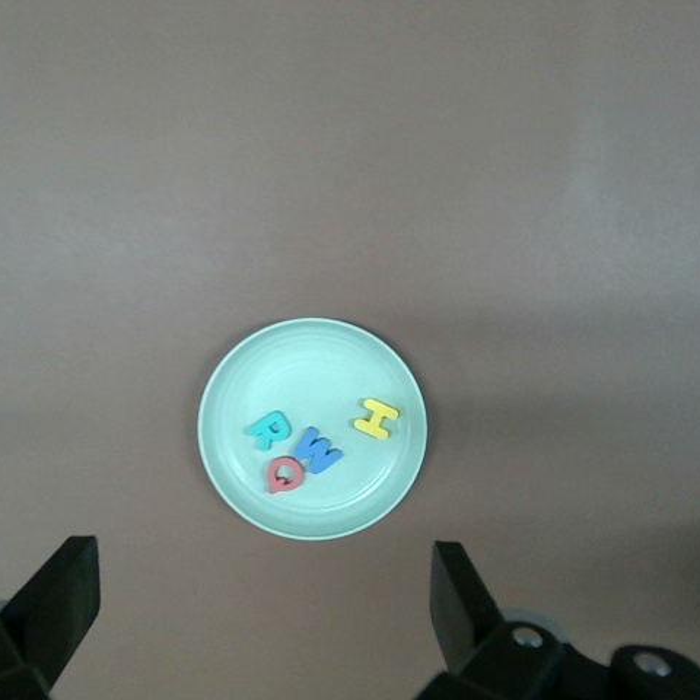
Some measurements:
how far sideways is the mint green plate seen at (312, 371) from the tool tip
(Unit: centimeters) Best guess: 1.9 centimeters to the right.
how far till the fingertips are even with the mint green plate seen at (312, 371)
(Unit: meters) 0.350 meters in the pointing direction.
